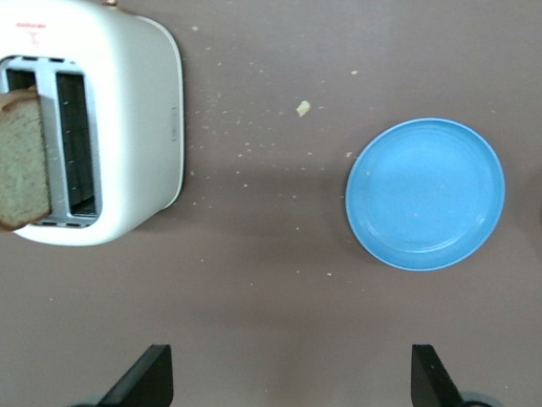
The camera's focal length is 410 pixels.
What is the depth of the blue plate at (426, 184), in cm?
51.4
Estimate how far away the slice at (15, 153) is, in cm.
33.3
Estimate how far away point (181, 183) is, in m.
0.528
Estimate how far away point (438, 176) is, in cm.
52.0
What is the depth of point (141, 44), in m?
0.384
